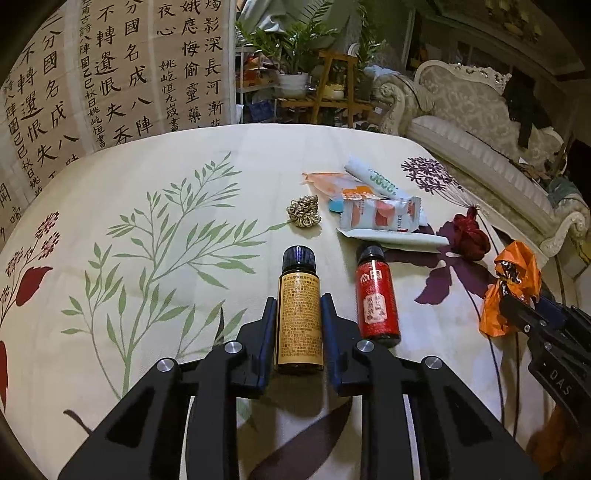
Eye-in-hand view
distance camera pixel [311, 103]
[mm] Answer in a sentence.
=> The camera sees pixel [311, 103] at a depth of 967 mm.
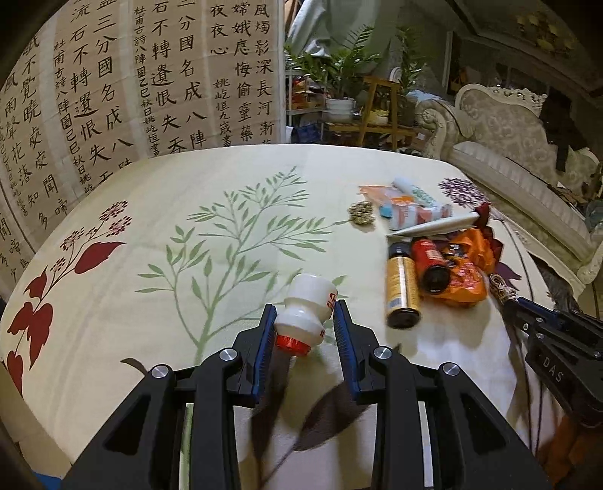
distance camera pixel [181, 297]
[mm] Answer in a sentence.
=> The camera sees pixel [181, 297] at a depth of 161 mm.
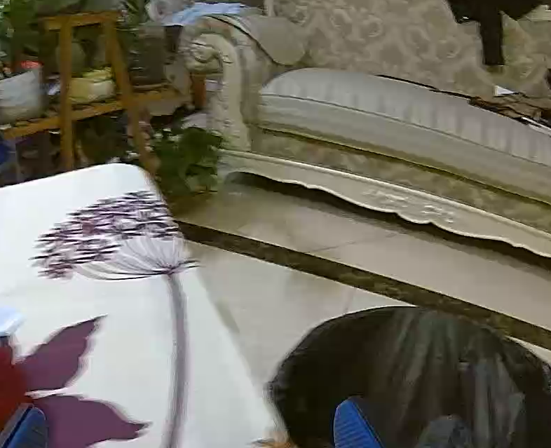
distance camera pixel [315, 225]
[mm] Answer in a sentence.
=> The camera sees pixel [315, 225] at a depth of 1566 mm.
